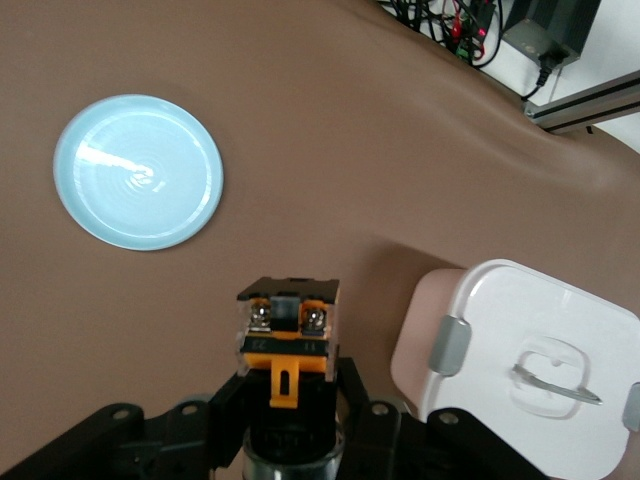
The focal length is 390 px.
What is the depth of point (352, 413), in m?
0.118
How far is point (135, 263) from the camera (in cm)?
47.9
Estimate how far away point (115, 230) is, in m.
0.466
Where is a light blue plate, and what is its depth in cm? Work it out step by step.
Pixel: (138, 165)
Endpoints: (138, 95), (138, 249)
Apparent size = 249 - 95 = 154 px
Real size ≈ 18.5 cm
Depth = focal length * real size / apparent size = 390 * 18.5 / 154 = 46.9 cm
